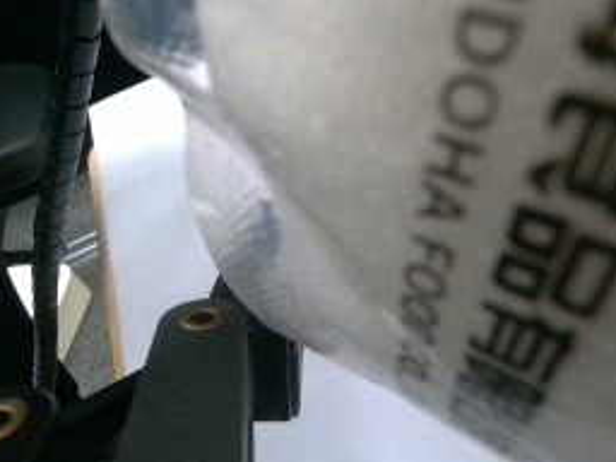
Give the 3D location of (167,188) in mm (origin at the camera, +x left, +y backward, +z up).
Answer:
(82, -310, 25)

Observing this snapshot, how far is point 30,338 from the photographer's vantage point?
1.119 ft

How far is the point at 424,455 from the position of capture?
0.611ft

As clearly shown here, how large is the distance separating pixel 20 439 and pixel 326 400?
155mm

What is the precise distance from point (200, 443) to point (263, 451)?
0.15 meters

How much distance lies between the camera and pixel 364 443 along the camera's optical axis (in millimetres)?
195

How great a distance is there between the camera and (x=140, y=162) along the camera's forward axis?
333mm

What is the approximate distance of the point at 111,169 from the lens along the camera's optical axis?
0.34m

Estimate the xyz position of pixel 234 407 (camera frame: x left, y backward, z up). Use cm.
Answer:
(1.0, -7.0, -2.3)

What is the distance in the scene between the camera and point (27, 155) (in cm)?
22.1

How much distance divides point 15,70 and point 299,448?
0.738 ft

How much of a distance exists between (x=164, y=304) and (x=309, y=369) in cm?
8.4

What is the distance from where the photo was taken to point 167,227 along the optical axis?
29.2 centimetres

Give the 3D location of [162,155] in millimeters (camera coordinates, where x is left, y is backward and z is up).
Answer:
(91, -330, 48)

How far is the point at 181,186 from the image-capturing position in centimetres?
30.9

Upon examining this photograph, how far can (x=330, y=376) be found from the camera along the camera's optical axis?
0.704 feet

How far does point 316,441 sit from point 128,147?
23.0cm

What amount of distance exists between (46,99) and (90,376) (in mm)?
930
